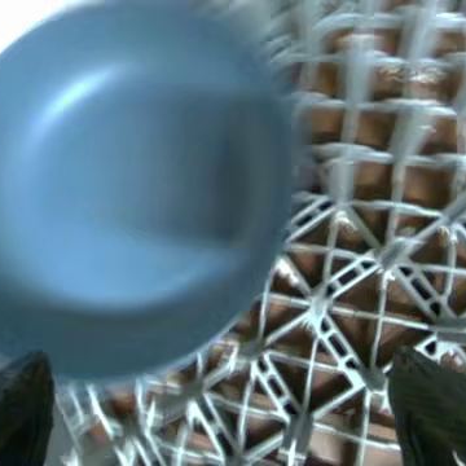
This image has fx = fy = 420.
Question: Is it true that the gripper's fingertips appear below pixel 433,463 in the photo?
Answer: No.

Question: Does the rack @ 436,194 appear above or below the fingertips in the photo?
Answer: In the photo, the rack @ 436,194 is above the fingertips.

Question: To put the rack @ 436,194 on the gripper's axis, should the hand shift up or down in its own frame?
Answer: The gripper should go down.

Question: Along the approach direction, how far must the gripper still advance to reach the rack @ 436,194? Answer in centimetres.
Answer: Around 20.2 cm to go.

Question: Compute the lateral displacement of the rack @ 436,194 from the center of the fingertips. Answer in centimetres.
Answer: Estimate: 14.4 cm right.

